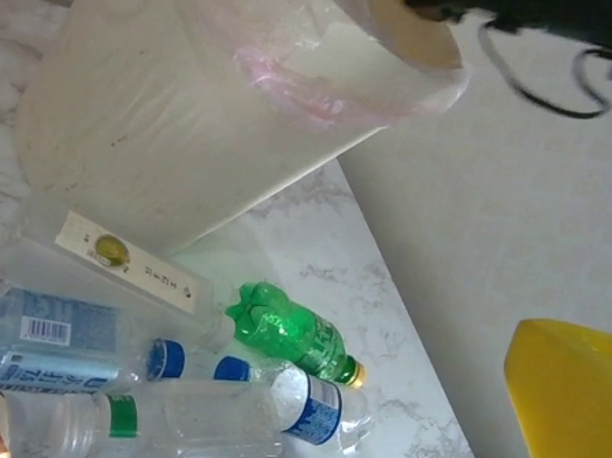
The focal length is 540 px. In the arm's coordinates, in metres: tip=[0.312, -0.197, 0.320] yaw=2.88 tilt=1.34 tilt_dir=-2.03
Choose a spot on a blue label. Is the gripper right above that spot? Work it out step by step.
Blue label: pixel (316, 424)
Spot straight below the gripper: left of the picture
Error right in the picture ~ 0.307 m
Error up in the picture ~ 0.115 m
Picture right, in the arm's axes = (cos(yaw), sin(yaw)) = (cos(2.88), sin(2.88)) = (-0.966, 0.259)
Picture up, in the arm's axes = (-sin(yaw), cos(yaw)) = (-0.259, -0.966)
Move = error right * picture right + error up * picture up = 0.307 * (-0.966, 0.259) + 0.115 * (-0.259, -0.966) = (-0.326, -0.032) m
New position = tip + move = (0.312, -0.197) + (-0.326, -0.032) = (-0.014, -0.229) m
Length of the move = sqrt((-0.326)**2 + (-0.032)**2) = 0.328 m
Lined up (within 0.02 m)? 0.328 >= 0.02, so no
